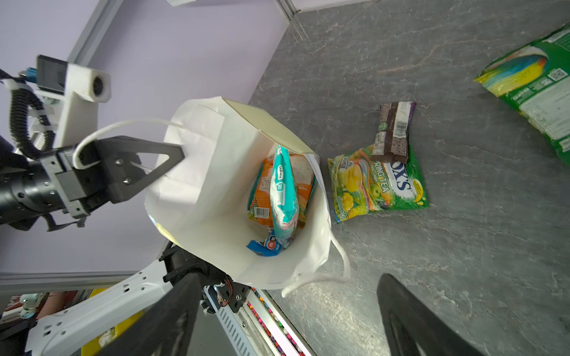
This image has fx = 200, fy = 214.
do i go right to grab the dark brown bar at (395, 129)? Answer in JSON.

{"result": true}

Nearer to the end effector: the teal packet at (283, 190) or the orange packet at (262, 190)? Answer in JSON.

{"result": "teal packet"}

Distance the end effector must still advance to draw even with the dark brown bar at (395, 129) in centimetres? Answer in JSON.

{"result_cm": 28.4}

